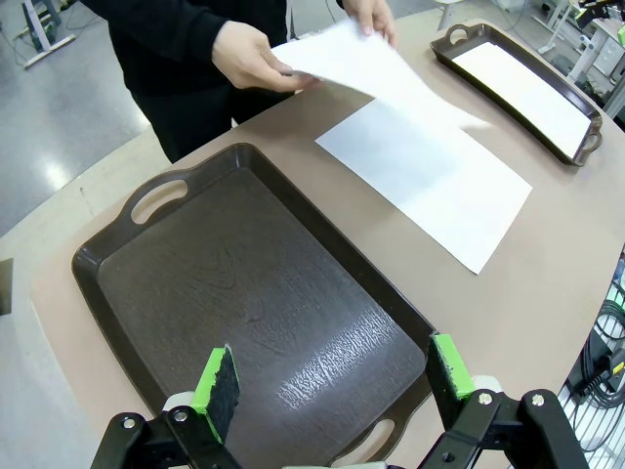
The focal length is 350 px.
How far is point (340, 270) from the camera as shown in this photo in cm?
41.3

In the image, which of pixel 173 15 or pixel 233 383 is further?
pixel 173 15

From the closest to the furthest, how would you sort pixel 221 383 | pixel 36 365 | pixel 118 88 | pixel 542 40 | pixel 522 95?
pixel 221 383 → pixel 522 95 → pixel 36 365 → pixel 118 88 → pixel 542 40

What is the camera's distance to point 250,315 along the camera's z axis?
0.383 meters

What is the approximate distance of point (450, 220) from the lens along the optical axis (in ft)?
1.512

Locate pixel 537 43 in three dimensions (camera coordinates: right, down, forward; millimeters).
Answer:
(1879, -1637, 2185)

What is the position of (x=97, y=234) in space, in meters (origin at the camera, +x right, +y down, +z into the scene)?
(-0.270, -0.006, 0.387)

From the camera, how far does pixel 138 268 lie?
0.396 meters

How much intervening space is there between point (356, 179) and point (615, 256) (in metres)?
0.495

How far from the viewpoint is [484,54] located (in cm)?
66.3

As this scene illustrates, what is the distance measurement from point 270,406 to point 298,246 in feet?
0.616

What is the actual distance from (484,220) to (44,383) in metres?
1.544

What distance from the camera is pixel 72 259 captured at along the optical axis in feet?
1.210

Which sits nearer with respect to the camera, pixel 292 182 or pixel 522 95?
pixel 292 182

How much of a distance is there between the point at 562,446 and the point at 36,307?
0.527 m

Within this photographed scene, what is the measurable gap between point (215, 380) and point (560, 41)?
12.007 ft

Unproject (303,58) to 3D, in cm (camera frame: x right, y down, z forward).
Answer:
(-1.1, -21.4, 37.9)

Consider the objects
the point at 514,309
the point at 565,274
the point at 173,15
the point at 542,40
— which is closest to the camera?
the point at 173,15

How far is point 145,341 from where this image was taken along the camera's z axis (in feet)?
1.181

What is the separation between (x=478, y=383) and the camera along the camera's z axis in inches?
4.00

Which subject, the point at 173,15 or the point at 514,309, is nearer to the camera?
the point at 173,15

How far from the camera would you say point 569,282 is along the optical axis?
0.434m

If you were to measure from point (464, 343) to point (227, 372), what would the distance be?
348 mm
